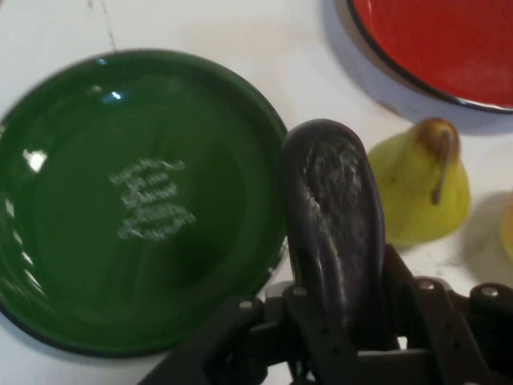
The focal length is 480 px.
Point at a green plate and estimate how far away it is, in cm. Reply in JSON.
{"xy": [73, 241], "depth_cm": 33.7}
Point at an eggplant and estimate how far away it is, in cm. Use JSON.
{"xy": [334, 209], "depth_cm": 16.7}
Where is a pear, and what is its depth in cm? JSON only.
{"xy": [421, 192], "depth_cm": 29.3}
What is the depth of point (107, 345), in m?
0.300
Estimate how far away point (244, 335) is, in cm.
12.6
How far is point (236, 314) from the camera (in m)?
0.130
